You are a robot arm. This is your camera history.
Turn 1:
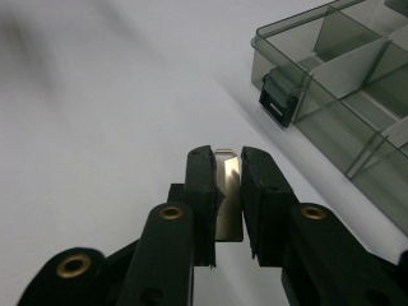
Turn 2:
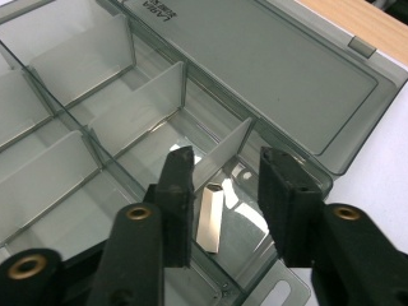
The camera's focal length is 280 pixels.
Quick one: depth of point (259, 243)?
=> 150mm
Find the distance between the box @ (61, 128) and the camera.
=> 168mm
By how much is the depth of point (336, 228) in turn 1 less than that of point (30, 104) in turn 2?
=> 89mm
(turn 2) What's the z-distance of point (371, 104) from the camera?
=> 193mm
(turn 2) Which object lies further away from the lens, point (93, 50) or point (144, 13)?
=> point (144, 13)
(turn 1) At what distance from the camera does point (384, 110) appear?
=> 187mm
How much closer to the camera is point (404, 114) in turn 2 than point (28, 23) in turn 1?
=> 59mm
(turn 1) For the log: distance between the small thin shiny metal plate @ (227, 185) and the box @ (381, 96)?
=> 154mm
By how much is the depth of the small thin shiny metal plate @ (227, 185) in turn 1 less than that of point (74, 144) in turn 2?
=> 32mm
